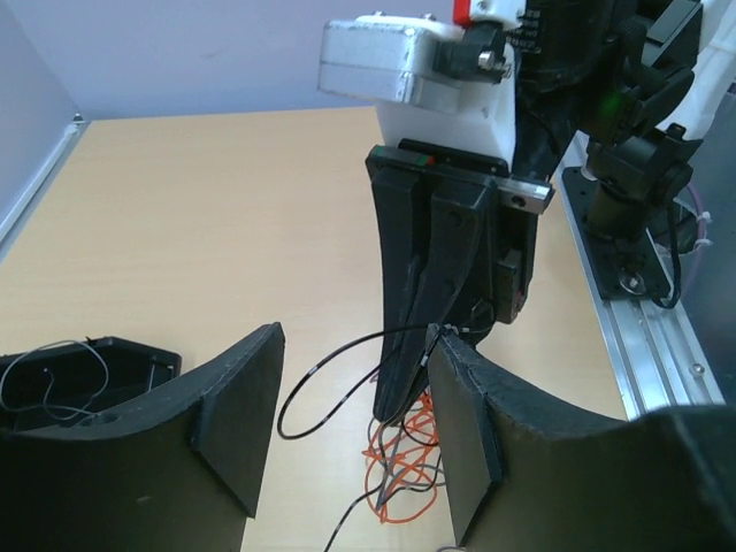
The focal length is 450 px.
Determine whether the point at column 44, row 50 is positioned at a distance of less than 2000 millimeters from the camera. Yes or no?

Yes

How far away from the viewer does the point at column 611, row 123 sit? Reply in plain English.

The camera's distance to the point at column 611, row 123 comes out to 253 millimeters.

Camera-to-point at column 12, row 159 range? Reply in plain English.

The picture puts the point at column 12, row 159 at a depth of 626 millimeters.

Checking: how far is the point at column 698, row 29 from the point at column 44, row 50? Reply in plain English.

The distance of the point at column 698, row 29 from the point at column 44, row 50 is about 821 millimeters.

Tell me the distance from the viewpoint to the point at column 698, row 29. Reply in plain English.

The point at column 698, row 29 has a depth from the camera of 245 millimeters.

